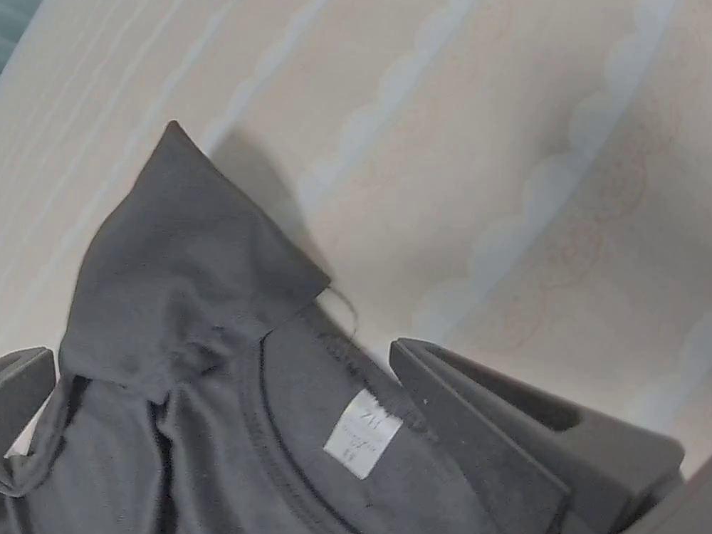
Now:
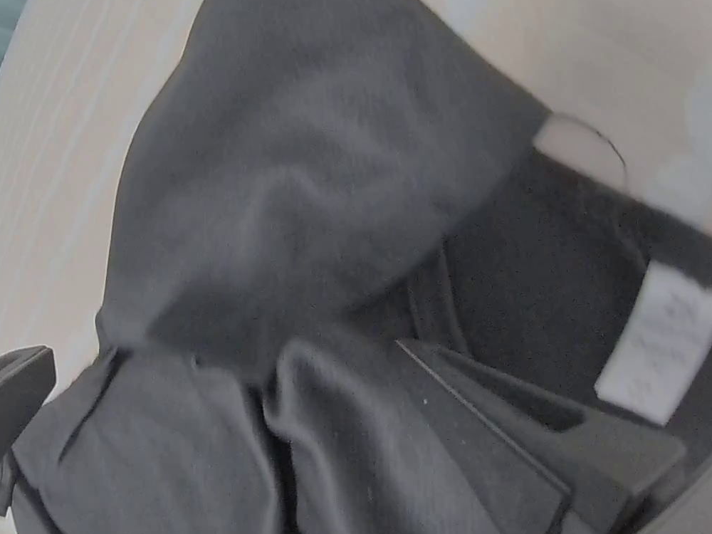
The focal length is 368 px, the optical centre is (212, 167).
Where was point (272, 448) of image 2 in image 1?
[160, 441]
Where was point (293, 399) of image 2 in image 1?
[174, 413]
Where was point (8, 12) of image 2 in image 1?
[12, 24]
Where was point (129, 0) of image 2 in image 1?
[113, 83]
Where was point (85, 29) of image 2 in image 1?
[77, 90]
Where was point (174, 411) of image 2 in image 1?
[107, 413]
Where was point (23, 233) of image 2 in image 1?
[7, 254]
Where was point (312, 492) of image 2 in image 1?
[179, 473]
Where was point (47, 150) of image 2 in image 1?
[35, 188]
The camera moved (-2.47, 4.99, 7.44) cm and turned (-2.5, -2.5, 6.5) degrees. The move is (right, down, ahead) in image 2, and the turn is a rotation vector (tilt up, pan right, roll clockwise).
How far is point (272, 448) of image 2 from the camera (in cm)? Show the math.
Same point in image 1: (160, 441)
Lens distortion: too large to triangulate
Depth by eye: about 10.8 cm
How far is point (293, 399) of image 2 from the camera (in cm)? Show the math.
Same point in image 1: (174, 413)
Lens distortion: too large to triangulate
Depth by eye: about 10.4 cm
